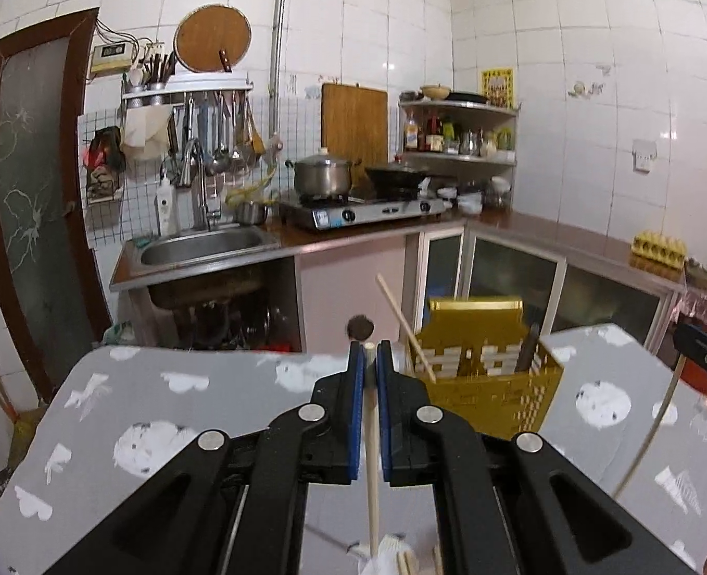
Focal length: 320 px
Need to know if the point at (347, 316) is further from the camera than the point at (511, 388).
Yep

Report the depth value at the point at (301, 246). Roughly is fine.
Approx. 106 centimetres

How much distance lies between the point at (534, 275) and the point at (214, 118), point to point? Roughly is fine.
Approx. 161 centimetres

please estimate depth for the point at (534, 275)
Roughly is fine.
Approx. 129 centimetres

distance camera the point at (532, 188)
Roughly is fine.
Approx. 171 centimetres

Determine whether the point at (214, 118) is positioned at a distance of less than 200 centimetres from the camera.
Yep

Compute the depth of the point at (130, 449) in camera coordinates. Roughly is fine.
Approx. 28 centimetres

